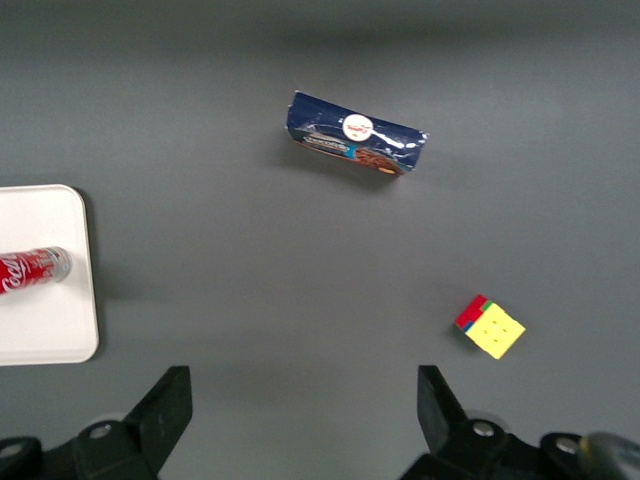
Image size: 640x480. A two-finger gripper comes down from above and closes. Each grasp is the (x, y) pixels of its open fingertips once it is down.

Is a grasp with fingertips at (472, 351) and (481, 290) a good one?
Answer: Yes

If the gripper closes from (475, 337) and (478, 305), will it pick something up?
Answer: No

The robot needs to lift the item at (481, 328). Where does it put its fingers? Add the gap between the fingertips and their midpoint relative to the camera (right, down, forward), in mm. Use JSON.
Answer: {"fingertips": [[463, 340], [510, 309]], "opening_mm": 78, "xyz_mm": [230, 120, 545]}

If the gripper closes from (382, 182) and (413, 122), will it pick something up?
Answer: No

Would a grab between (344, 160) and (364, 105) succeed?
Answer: Yes

